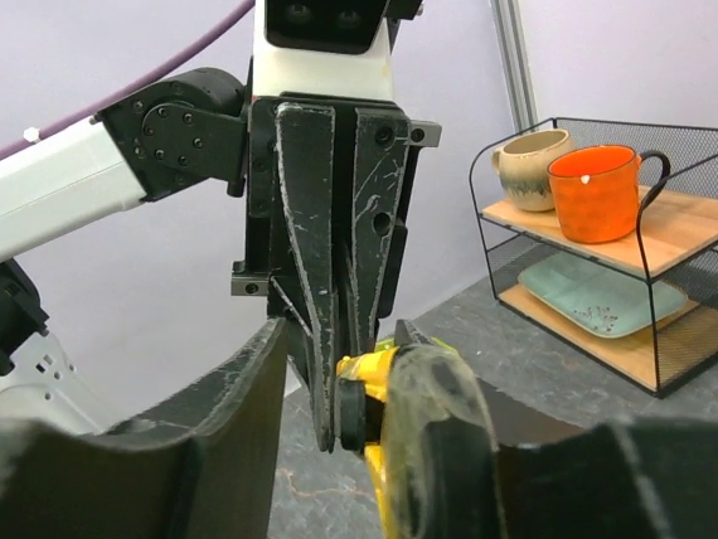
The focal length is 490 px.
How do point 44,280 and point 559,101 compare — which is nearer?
point 44,280

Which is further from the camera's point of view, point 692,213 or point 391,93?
point 692,213

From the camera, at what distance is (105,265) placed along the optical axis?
2.204 ft

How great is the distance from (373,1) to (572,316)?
1.968ft

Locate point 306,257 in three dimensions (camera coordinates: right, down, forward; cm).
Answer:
(-1.9, -0.4, 18.0)

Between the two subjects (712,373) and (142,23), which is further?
(142,23)

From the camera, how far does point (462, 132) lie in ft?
2.829

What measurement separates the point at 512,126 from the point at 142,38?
63.0 centimetres

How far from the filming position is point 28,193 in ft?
0.936

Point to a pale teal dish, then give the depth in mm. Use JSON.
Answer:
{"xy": [590, 296], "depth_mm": 702}

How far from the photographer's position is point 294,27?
0.179 metres

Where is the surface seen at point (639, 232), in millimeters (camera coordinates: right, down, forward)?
(268, -36, 473)

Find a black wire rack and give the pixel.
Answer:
(703, 161)

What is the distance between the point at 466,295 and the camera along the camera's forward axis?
853 millimetres

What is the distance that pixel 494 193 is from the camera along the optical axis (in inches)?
36.81

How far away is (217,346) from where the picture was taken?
0.780 m

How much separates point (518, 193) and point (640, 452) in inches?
25.96

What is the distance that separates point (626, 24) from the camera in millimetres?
666

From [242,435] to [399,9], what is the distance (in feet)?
0.526
